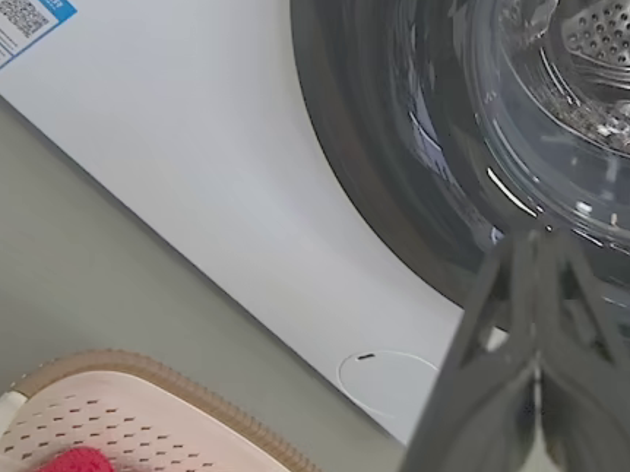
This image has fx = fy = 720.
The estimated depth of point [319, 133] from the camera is 18 in.
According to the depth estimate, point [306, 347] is 26 in from the camera.
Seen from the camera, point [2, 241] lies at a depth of 21 in.
